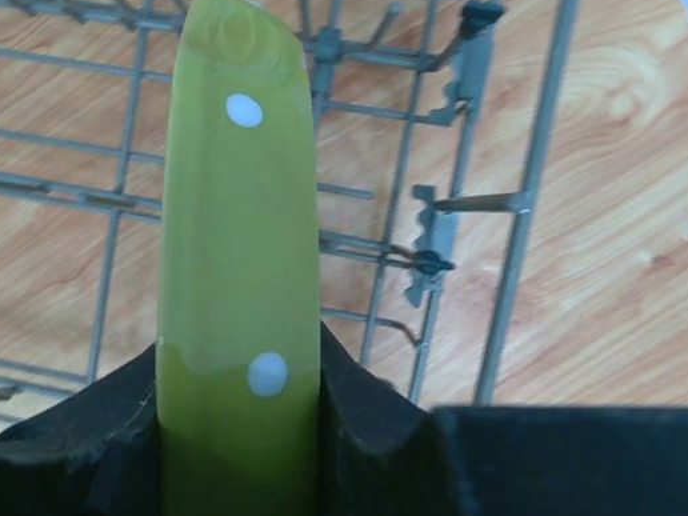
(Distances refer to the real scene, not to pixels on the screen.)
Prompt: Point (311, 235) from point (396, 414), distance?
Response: approx. 36 millimetres

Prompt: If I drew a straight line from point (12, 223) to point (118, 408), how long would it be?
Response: approx. 270 millimetres

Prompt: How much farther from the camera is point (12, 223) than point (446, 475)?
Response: approx. 265 millimetres

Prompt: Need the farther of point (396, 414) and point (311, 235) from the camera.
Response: point (311, 235)

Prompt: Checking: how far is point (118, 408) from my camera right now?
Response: approx. 82 millimetres

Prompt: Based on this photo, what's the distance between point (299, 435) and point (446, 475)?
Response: approx. 63 millimetres

